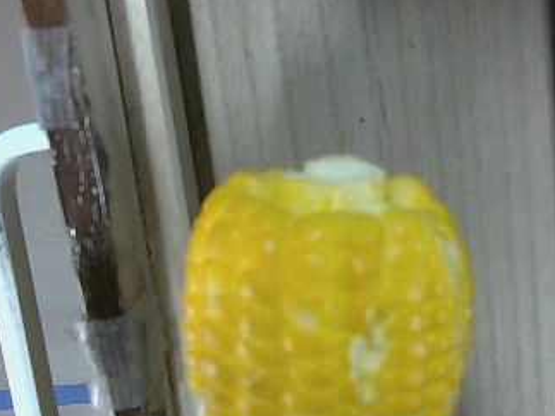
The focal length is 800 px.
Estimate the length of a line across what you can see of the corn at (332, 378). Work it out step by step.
True size ~ 4.4 cm
Edge pixels: (188, 378), (459, 378)
Apparent size = 459 - 188 = 271 px
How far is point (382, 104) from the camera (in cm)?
21.5
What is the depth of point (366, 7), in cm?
21.1
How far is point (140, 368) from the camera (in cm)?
17.0
